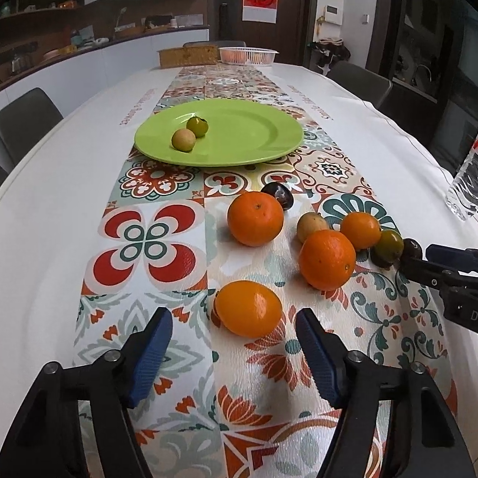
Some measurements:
depth from camera, the pale basket at column 248, row 56 vs the small orange at column 248, row 309: farther
The way the pale basket at column 248, row 56 must go, vertically in the frame, to land at the small orange at column 248, row 309 is down.
